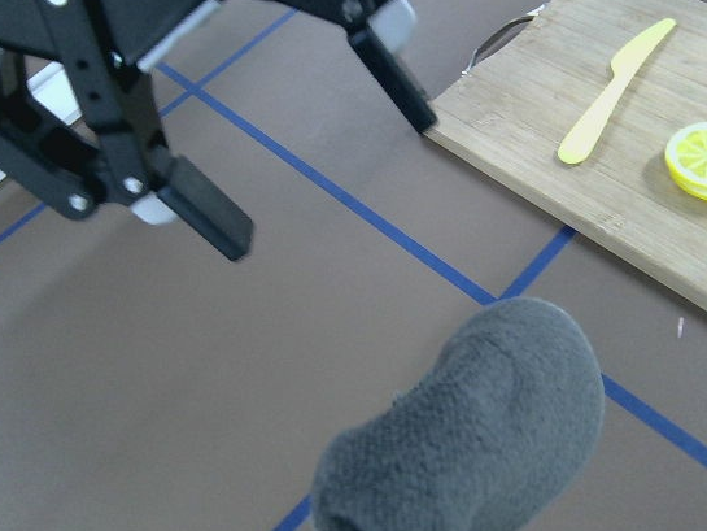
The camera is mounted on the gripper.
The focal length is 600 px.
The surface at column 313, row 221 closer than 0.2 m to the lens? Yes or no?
No.
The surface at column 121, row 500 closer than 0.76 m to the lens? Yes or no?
Yes.
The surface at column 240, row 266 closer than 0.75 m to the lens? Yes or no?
Yes.
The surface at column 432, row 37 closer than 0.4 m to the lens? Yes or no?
No.
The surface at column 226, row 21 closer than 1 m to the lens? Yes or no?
Yes.
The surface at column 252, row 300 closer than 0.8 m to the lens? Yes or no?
Yes.
